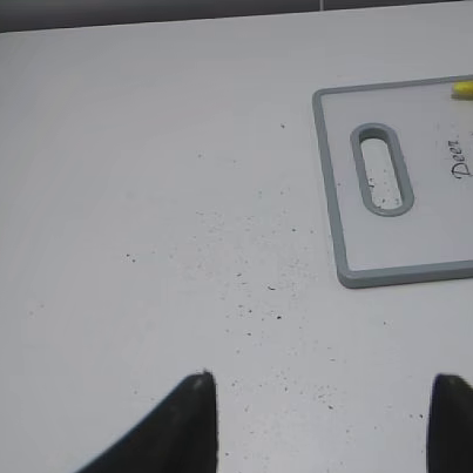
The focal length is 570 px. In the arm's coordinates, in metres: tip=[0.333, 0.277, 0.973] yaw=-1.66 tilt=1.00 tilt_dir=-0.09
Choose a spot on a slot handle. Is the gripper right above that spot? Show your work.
Slot handle: pixel (382, 170)
Where the gripper would land: below the picture
Error right in the picture ≈ 0.054 m
Error up in the picture ≈ 0.303 m
Picture right, in the arm's axes = (cos(yaw), sin(yaw)) = (cos(-1.66), sin(-1.66)) = (-0.089, -0.996)
Picture up, in the arm's axes = (-sin(yaw), cos(yaw)) = (0.996, -0.089)
Move = error right × picture right + error up × picture up = 0.054 × (-0.089, -0.996) + 0.303 × (0.996, -0.089) = (0.297, -0.081) m
New position = tip + move = (0.333, 0.277) + (0.297, -0.081) = (0.630, 0.196) m
Distance to move = √(0.297² + (-0.081)²) = 0.308 m
Lined up (within 0.02 m)? 0.308 ≥ 0.02, so no
